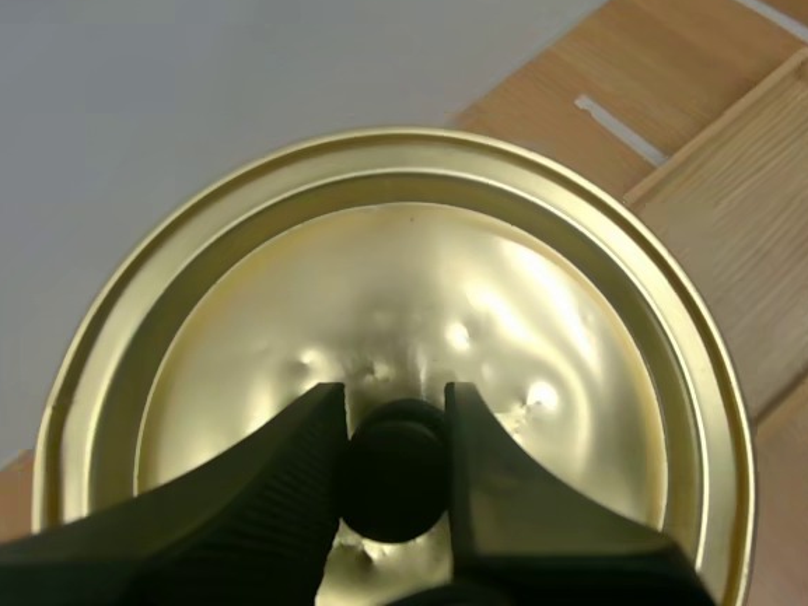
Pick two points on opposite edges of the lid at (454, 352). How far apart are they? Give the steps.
Physical size: about 16.1 cm
Edge pixels: (90, 312), (736, 383)
Apparent size = sqrt((736 - 90)^2 + (383 - 312)^2) = 650 px
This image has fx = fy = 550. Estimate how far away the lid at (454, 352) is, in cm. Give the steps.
Depth = focal length * physical size / apparent size = 550 * 16.1 / 650 = 13.6 cm
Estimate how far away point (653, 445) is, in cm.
14.2
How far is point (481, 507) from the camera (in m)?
0.064
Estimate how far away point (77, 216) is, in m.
0.360
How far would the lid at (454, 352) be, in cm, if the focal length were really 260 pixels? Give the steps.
Depth = focal length * physical size / apparent size = 260 * 16.1 / 650 = 6.4 cm
